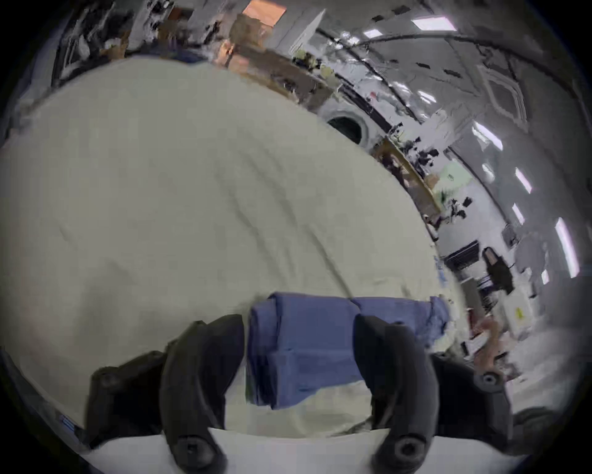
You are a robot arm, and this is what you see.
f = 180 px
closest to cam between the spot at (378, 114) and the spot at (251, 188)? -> The spot at (251, 188)
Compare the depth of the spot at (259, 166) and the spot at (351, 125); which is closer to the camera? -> The spot at (259, 166)
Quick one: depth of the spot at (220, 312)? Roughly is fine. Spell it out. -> One hundred thirty-three millimetres
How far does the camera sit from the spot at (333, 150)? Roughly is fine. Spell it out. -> Five hundred thirty-two millimetres
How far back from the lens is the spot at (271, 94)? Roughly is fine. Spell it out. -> Five hundred thirty-four millimetres
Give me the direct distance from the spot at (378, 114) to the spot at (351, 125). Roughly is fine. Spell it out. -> Two hundred fifty-six millimetres
